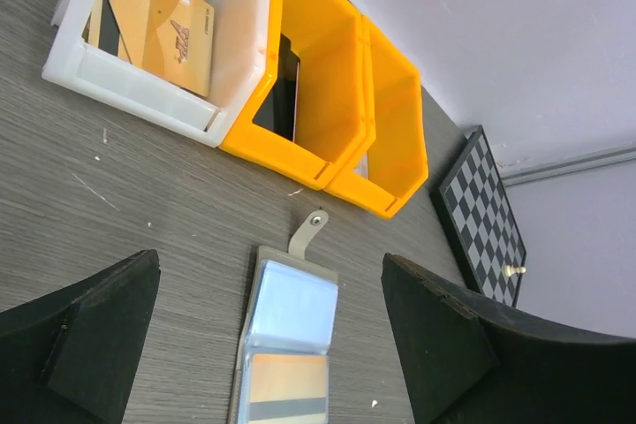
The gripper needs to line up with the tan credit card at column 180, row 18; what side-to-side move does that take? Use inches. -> Left 2.7 in.
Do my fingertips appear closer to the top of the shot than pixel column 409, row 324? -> Yes.
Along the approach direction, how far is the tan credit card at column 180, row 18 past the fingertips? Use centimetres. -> 21.9 cm.
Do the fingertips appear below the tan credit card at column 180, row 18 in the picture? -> Yes.
